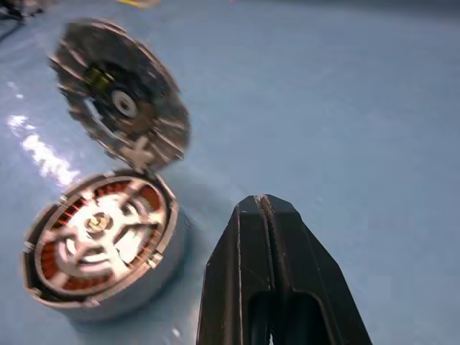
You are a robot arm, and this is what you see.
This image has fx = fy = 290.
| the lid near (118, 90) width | 4 in |
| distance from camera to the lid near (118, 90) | 7 in |
